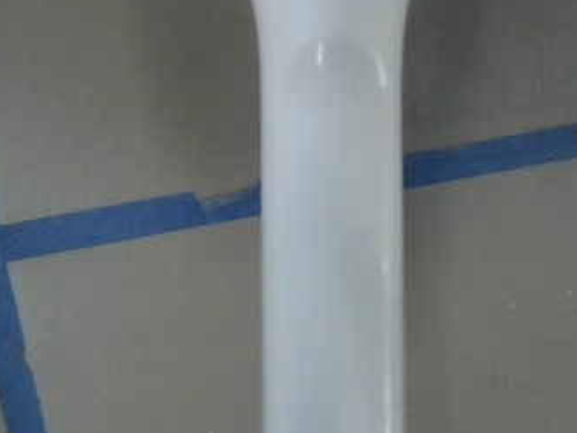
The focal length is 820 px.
1. What's the z-distance of the point at 442,388 from the camera? Measure in mm. No need to be exact. Reply in plain English.
That's 247 mm.
2. Find the depth of the point at 359,69. Measure in mm. No need to be exact. Reply in plain English.
Roughly 128 mm from the viewpoint.
3. For the log: distance between the point at 92,46 and the point at 359,69? Measure in mm. No need to be exact. Reply in plain English.
approx 86 mm
